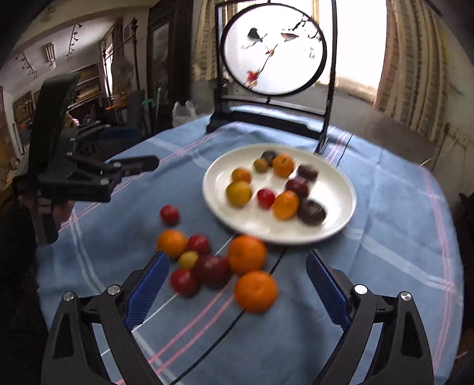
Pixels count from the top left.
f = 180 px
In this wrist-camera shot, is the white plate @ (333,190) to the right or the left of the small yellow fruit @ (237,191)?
Right
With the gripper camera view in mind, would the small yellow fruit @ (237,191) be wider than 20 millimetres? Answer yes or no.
Yes
